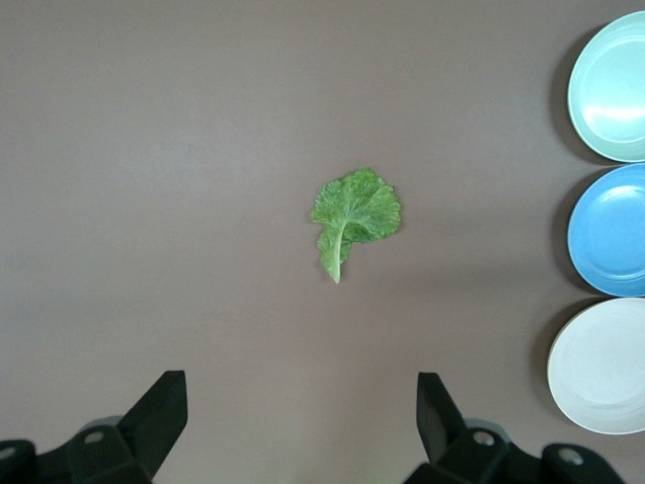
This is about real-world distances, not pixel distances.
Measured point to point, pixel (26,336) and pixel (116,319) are 158mm apart.
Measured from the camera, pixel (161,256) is 619mm away.
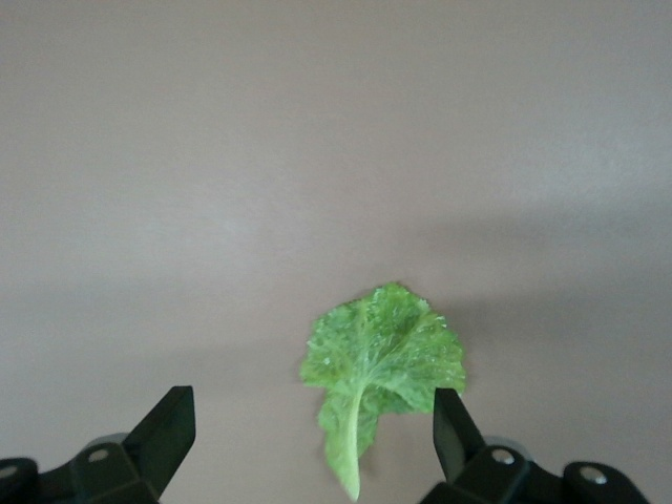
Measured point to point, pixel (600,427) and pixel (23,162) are 540mm apart.
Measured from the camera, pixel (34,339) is 365mm away.
